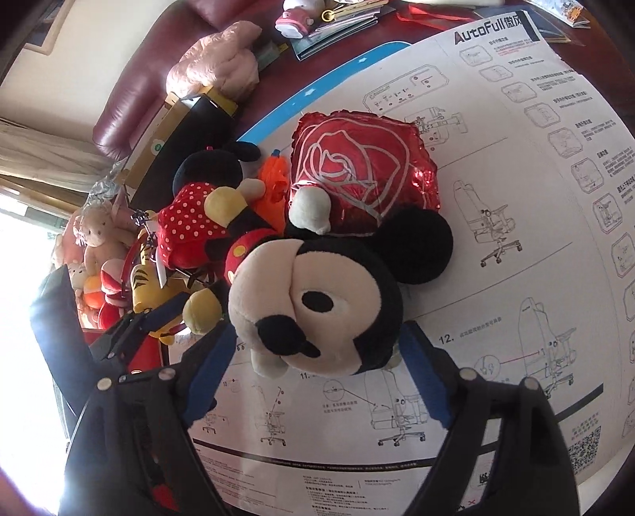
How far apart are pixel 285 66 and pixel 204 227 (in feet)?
1.58

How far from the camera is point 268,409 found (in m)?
0.22

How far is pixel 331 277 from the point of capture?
0.12 m

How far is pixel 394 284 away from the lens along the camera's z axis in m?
0.13

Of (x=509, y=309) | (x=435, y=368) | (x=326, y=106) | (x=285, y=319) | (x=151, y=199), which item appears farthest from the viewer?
(x=151, y=199)

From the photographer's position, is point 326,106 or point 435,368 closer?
point 435,368

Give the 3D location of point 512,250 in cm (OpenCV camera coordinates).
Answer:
(14.2, -0.6, 13.8)

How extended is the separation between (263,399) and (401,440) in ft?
0.50

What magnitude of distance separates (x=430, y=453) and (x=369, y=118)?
26.0cm

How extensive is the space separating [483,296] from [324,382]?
151mm

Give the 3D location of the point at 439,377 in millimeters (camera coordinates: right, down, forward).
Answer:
(41, 40, 68)

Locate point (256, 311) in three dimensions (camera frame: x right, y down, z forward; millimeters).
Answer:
(-30, 25, 113)

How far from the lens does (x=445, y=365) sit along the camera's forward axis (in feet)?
0.24

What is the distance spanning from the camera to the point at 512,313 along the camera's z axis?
12.9 centimetres

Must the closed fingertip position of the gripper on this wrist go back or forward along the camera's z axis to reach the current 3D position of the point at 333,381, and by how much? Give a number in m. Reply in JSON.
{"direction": "forward", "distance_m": 0.064}

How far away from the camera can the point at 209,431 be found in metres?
0.27

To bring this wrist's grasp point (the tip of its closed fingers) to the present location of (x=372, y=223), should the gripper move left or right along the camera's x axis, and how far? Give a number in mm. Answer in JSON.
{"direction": "right", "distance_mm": 33}

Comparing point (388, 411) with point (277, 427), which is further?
point (277, 427)

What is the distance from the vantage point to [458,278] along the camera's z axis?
15.8 centimetres

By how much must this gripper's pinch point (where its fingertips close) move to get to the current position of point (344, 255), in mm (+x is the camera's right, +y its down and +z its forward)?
(12, -39, 1)

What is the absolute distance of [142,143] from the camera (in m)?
0.64

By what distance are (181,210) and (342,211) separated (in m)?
0.16

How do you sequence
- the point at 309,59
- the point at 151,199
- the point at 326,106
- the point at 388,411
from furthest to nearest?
the point at 151,199 → the point at 309,59 → the point at 326,106 → the point at 388,411

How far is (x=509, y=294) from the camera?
134 mm

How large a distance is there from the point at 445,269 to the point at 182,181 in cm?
28.5

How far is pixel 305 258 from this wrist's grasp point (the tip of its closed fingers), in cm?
3.8

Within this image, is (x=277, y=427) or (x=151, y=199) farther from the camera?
(x=151, y=199)
